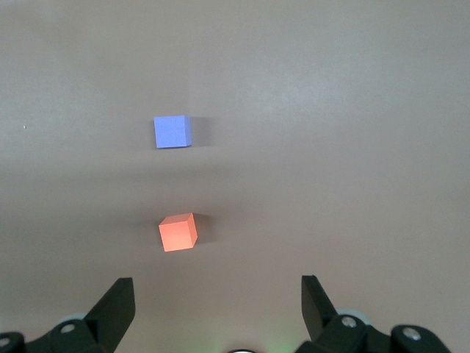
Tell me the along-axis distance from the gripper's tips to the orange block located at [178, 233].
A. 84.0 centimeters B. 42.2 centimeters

B

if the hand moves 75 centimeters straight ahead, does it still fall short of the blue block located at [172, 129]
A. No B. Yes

A

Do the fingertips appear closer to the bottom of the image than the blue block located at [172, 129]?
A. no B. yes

B

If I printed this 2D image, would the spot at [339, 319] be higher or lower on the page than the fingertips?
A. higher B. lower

B

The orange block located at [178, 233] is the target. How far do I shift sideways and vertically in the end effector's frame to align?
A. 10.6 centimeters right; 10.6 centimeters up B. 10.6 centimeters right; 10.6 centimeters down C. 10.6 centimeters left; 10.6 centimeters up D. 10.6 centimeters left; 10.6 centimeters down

D

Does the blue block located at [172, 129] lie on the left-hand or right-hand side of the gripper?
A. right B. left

B

